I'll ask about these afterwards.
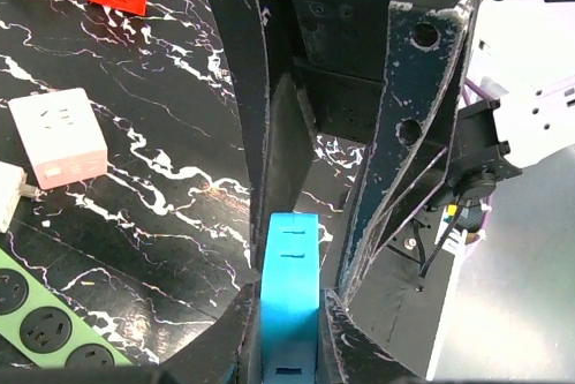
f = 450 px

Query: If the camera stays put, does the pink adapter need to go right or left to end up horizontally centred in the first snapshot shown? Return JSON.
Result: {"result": "right"}
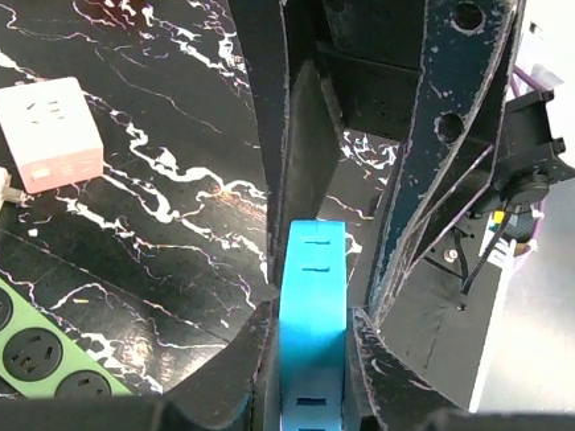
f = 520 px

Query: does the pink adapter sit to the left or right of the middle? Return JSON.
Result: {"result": "left"}
